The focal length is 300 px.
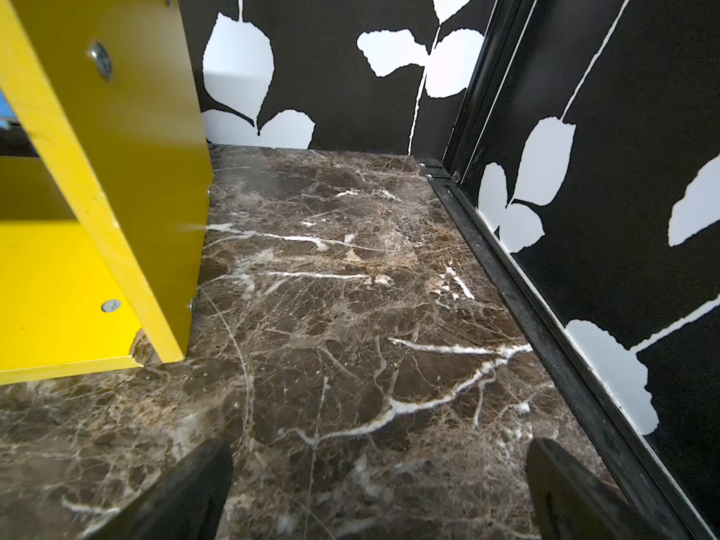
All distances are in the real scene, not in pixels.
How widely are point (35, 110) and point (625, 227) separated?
0.371 m

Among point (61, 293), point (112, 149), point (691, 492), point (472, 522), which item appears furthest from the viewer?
point (691, 492)

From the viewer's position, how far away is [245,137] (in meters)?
0.396

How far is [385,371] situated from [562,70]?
0.343 m

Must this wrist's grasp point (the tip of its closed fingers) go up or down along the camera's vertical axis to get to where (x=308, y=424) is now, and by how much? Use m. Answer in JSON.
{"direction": "down", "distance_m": 0.031}

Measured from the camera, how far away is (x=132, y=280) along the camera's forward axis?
140mm

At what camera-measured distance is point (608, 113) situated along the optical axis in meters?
0.271

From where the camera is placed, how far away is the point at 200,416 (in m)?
0.170

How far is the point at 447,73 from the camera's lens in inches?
15.72

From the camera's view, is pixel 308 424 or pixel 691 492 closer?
pixel 308 424

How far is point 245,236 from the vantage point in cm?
27.2

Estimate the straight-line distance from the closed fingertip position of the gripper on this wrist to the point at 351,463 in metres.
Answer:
0.086

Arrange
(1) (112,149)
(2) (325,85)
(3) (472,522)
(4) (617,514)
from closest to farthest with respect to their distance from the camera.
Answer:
1. (4) (617,514)
2. (1) (112,149)
3. (3) (472,522)
4. (2) (325,85)

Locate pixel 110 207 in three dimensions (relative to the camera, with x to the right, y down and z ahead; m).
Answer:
(-0.092, -0.021, 0.117)

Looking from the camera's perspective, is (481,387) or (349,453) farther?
(481,387)

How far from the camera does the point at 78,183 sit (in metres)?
0.108

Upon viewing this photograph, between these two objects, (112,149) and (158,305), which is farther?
(158,305)

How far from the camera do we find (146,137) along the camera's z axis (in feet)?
0.508

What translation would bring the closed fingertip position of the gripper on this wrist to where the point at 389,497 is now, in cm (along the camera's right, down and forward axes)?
(1.1, 6.0, 6.3)

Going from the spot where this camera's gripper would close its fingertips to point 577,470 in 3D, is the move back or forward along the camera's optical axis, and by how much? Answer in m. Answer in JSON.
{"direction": "back", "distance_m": 0.021}

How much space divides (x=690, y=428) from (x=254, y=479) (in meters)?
0.318

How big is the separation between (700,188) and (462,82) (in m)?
0.293

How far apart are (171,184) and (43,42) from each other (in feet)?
0.334

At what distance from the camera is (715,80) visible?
203 mm

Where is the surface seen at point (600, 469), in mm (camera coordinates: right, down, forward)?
(152, 117, 180)

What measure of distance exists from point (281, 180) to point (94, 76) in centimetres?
22.9

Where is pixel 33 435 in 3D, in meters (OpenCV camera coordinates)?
(-0.160, 0.076, 0.154)
